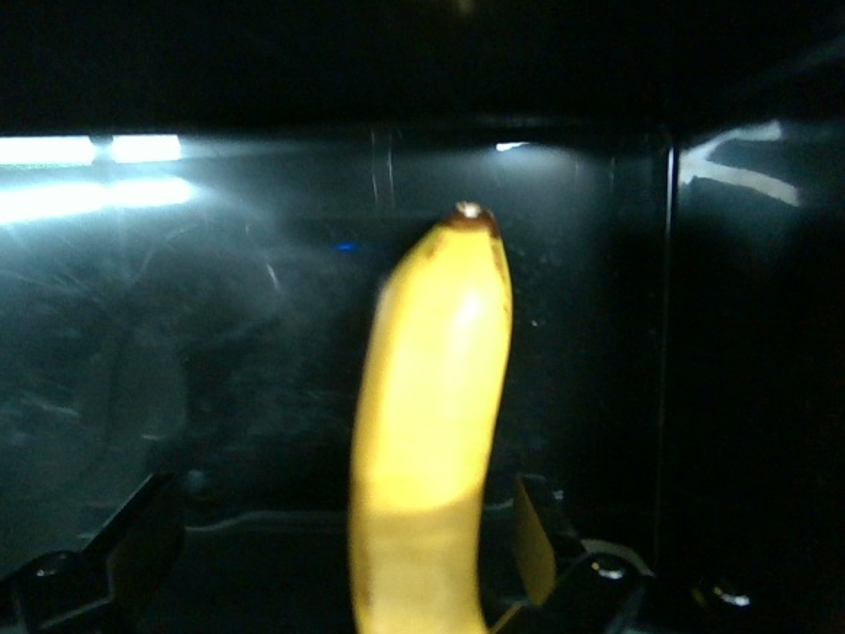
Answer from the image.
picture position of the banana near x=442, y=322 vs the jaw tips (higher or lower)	higher
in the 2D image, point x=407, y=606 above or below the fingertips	below
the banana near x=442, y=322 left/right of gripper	right
